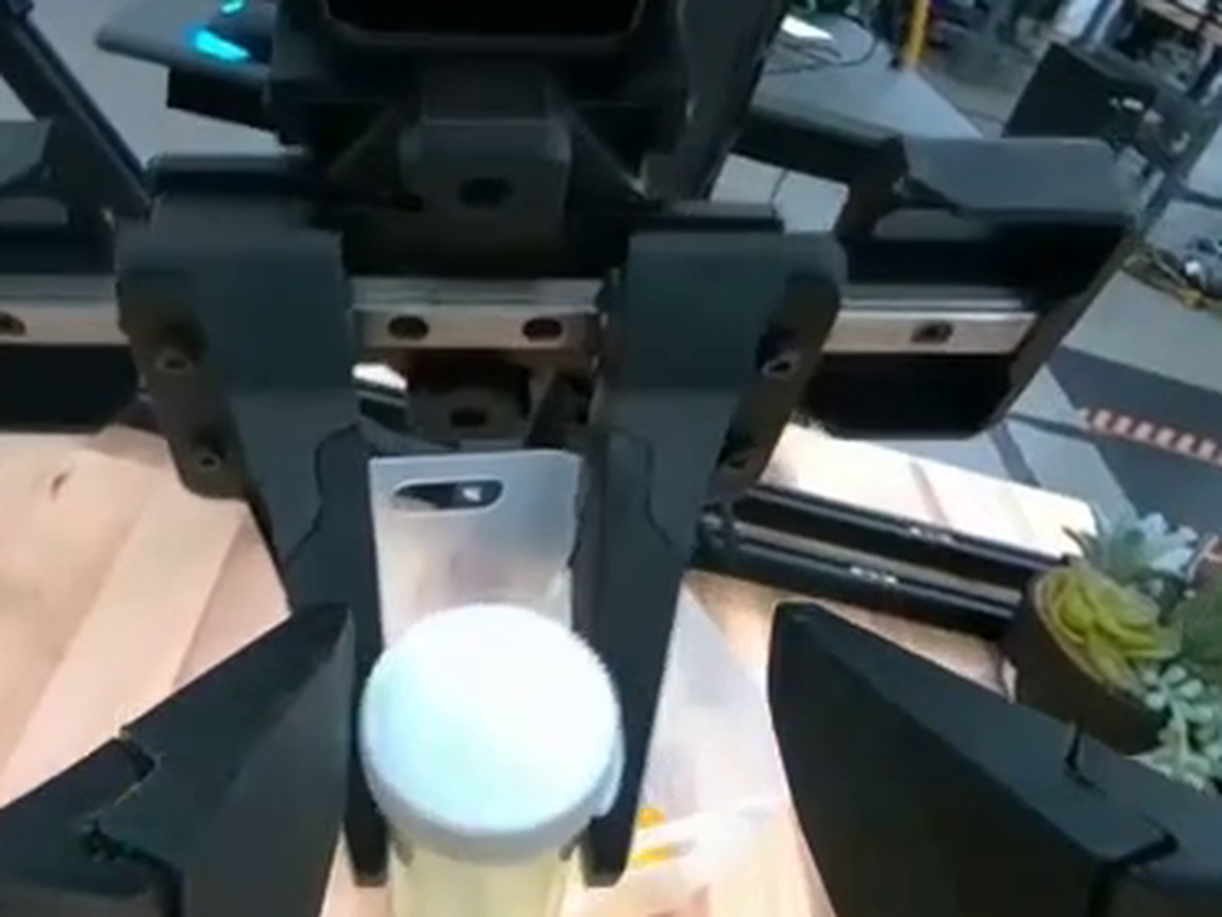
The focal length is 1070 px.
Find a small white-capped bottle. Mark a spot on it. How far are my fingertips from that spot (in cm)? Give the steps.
Where the fingertips would meet: at (579, 641), depth ≈ 10.9 cm
Small white-capped bottle: at (487, 711), depth ≈ 10.8 cm
Ahead = object depth - fingertip depth = 10.8 - 10.9 = -0.1 cm
Right of the fingertips ≈ -0.9 cm
Down from the fingertips ≈ 0.7 cm
Straight-line distance = sqrt(ahead^2 + right^2 + down^2) = sqrt((-0.1)^2 + (-0.9)^2 + 0.7^2) = 1.1 cm
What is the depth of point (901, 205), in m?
0.148
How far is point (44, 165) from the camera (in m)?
0.142
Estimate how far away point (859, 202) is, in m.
0.160
